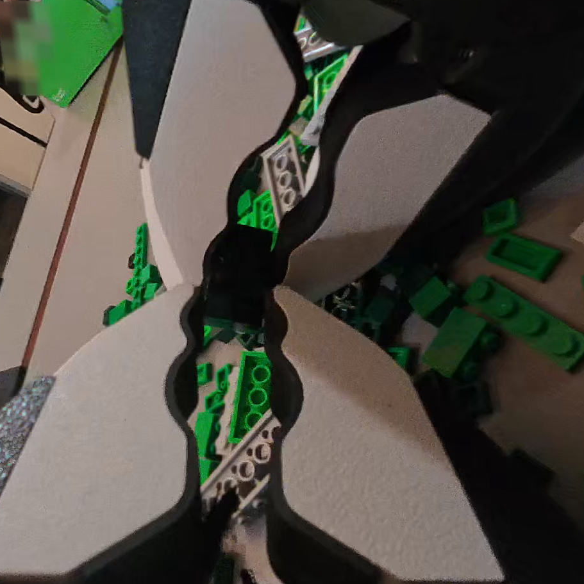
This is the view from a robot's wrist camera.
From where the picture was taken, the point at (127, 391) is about 8.8 centimeters away.
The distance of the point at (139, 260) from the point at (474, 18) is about 22.4 centimeters.
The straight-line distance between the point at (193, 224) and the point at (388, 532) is 9.0 centimeters.
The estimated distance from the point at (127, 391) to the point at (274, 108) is 6.8 centimeters.
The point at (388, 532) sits 6.8 centimeters from the camera.
